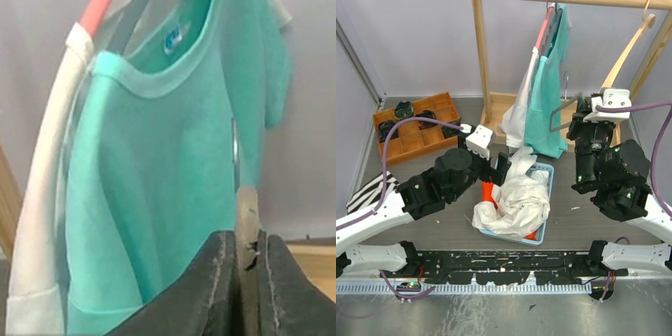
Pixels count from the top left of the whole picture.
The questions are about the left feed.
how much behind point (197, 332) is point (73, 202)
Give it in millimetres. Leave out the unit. 229
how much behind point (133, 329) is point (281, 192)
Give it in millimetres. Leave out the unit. 733
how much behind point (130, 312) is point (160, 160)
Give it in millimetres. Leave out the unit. 58
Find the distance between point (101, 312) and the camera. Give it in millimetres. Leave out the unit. 324
